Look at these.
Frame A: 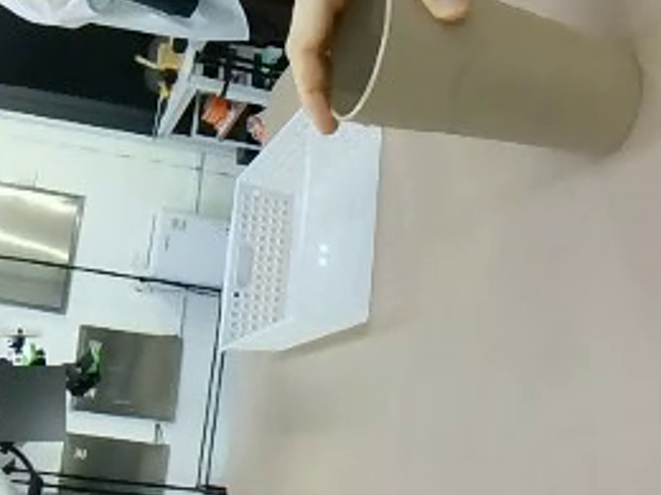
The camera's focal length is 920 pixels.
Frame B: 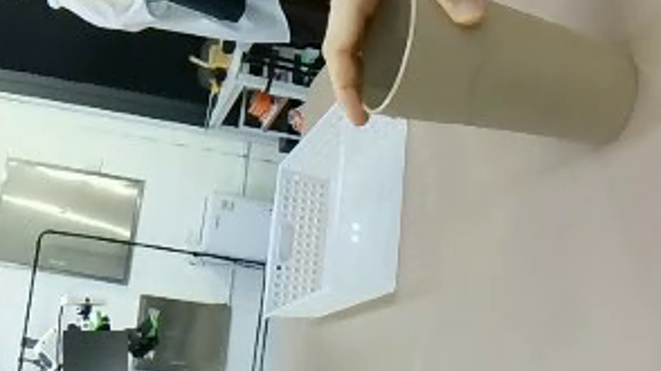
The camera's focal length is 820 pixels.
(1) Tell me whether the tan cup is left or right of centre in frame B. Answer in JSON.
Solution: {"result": "right"}
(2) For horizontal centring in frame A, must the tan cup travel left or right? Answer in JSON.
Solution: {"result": "left"}
